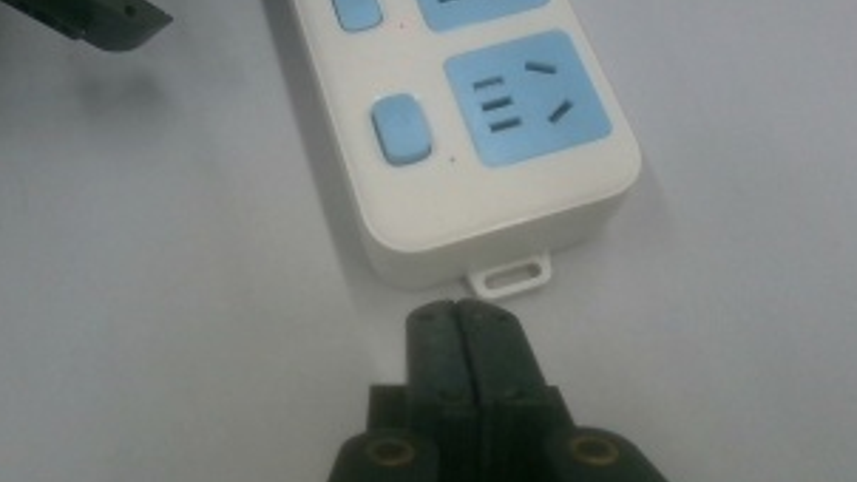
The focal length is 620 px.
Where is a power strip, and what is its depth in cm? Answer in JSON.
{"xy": [469, 109], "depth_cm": 15.6}
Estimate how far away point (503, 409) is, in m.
0.08
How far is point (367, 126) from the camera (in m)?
0.15
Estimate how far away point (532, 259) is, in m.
0.17
